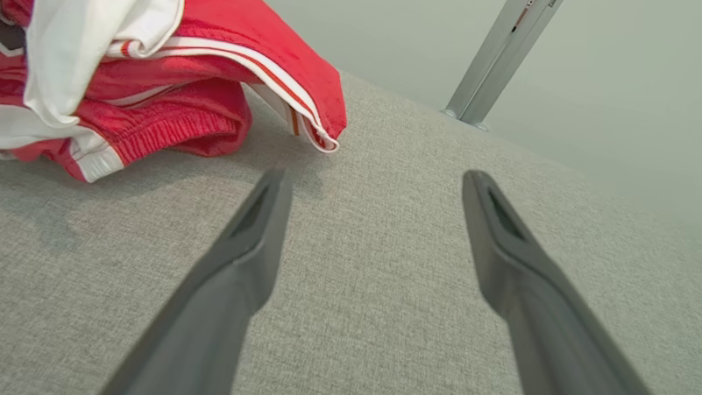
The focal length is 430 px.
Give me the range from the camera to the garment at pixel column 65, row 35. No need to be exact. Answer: approx. 15 cm
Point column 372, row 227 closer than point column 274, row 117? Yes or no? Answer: yes
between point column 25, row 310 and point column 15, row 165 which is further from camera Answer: point column 15, row 165
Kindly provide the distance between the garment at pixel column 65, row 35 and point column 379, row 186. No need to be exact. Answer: approx. 20 cm
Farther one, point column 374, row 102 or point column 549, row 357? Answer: point column 374, row 102
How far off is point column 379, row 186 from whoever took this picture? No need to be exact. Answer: approx. 30 cm
